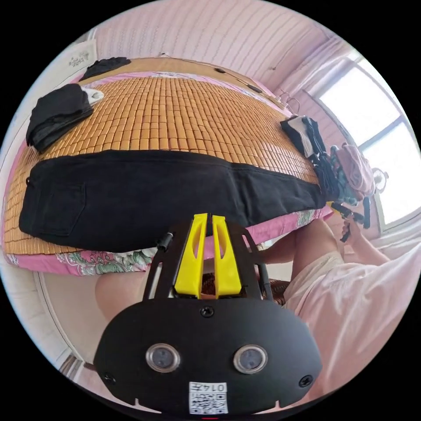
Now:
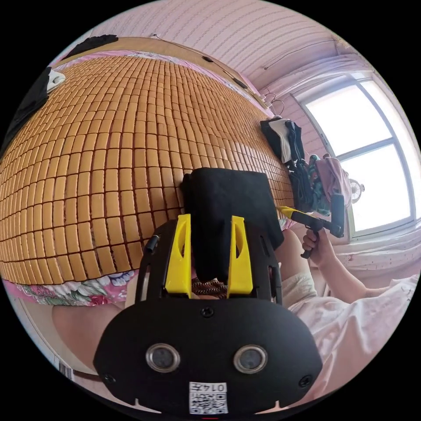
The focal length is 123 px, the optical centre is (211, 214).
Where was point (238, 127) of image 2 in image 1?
[262, 129]
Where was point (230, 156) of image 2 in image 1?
[259, 154]
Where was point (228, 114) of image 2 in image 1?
[251, 119]
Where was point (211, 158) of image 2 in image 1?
[245, 156]
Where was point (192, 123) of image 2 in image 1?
[225, 129]
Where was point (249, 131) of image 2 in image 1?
[271, 132]
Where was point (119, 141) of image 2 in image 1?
[177, 144]
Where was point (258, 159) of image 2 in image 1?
[283, 155]
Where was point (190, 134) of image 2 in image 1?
[226, 138]
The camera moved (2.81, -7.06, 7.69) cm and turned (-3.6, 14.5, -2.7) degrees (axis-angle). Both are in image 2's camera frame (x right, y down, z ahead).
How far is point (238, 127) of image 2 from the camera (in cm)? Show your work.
Match in image 1: (262, 129)
Lens distortion: too large to triangulate
Estimated depth ≈ 45.4 cm
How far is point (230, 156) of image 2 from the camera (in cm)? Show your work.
Match in image 1: (259, 154)
Lens distortion: too large to triangulate
Estimated depth ≈ 36.7 cm
